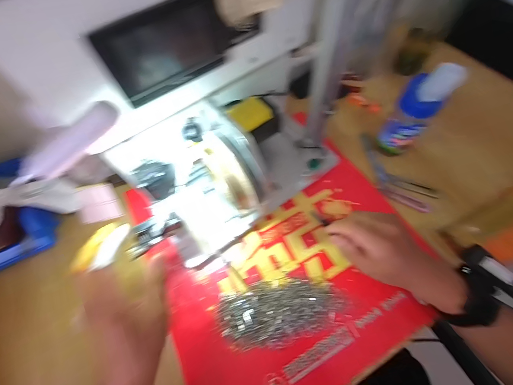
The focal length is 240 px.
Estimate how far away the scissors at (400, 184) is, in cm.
47.3
